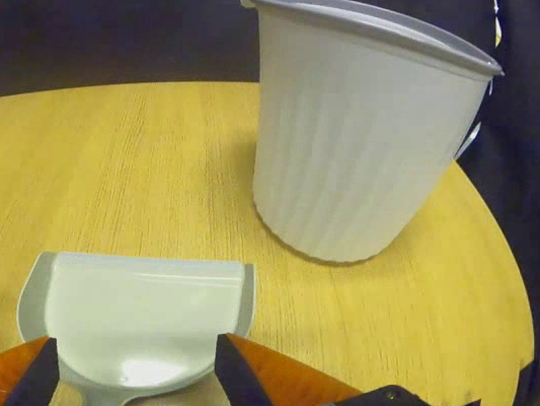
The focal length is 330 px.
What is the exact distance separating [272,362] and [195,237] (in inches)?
7.85

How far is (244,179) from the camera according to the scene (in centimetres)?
36.8

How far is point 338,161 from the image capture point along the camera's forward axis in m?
0.21

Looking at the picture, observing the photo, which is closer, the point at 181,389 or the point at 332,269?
the point at 181,389

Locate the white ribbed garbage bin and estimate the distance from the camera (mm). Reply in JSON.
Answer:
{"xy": [346, 138], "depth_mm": 195}

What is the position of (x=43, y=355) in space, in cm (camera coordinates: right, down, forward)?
(-8.5, 7.1, 9.7)

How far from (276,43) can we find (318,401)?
0.20 meters

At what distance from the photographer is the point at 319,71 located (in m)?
0.17

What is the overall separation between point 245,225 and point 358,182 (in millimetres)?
138

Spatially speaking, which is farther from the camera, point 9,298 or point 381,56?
point 9,298

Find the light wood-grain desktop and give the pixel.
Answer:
[134,138]

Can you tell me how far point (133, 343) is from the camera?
20.6 cm

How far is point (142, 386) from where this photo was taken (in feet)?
0.61

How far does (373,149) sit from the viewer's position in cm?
19.4

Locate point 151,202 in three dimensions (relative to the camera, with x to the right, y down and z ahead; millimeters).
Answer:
(-119, -2, 324)

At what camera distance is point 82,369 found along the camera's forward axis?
0.594 ft

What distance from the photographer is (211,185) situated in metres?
0.35

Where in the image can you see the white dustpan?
(134, 321)

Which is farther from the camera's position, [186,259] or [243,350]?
[186,259]

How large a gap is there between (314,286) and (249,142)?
8.83 inches
